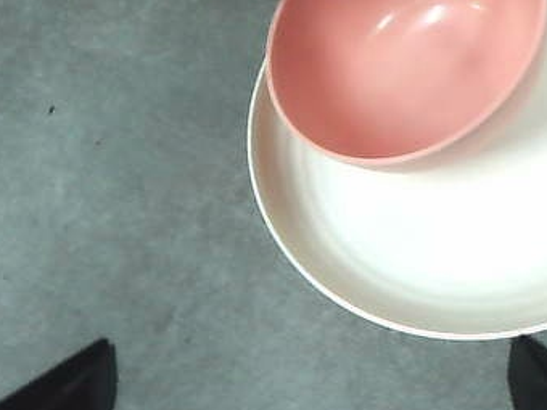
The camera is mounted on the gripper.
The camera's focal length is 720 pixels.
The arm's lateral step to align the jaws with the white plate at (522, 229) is 8.8 cm right.
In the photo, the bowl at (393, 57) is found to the right of the gripper.
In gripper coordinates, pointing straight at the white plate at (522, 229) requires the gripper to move down.
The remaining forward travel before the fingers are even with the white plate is 17.5 cm.
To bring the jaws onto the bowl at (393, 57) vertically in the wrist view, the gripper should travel 0.7 cm up.
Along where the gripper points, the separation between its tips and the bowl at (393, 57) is 23.3 cm.
